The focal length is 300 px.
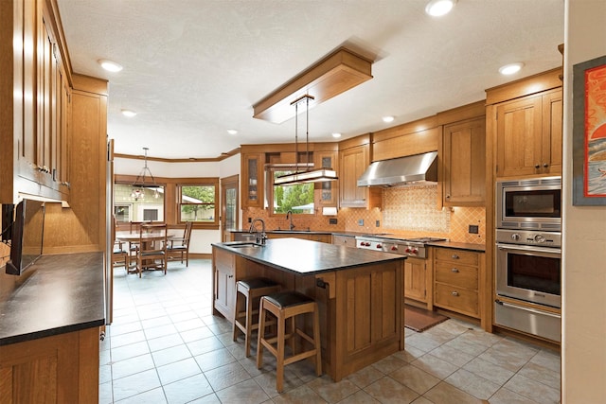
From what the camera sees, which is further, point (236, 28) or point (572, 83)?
point (236, 28)

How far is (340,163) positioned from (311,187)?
2.47ft

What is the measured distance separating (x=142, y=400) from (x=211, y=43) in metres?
2.61

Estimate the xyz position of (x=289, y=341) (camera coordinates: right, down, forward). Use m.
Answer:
(-0.13, 1.31, 2.82)

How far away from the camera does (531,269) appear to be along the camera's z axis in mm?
2889

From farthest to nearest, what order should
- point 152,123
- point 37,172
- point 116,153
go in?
point 116,153 → point 152,123 → point 37,172

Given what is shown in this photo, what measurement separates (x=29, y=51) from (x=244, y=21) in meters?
1.22

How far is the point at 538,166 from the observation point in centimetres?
285

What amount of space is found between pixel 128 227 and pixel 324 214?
15.7 ft

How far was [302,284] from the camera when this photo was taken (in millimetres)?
2666

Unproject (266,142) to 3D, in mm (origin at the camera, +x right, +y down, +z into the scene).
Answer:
(-690, -1129, 5652)

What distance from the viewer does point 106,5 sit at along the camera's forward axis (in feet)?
6.14

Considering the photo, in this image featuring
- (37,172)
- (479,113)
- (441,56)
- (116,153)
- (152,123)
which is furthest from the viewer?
(116,153)

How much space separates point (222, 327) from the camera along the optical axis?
3258mm

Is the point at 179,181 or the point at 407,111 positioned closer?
the point at 407,111

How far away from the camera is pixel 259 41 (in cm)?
225

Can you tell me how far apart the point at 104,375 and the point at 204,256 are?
5211 millimetres

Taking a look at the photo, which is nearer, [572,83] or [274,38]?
[572,83]

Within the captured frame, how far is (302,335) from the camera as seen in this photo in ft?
8.27

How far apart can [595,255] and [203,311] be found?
374cm

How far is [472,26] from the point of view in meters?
2.08

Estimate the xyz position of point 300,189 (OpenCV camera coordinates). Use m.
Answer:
(-0.05, -0.24, 5.89)

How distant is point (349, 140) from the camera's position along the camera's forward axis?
209 inches
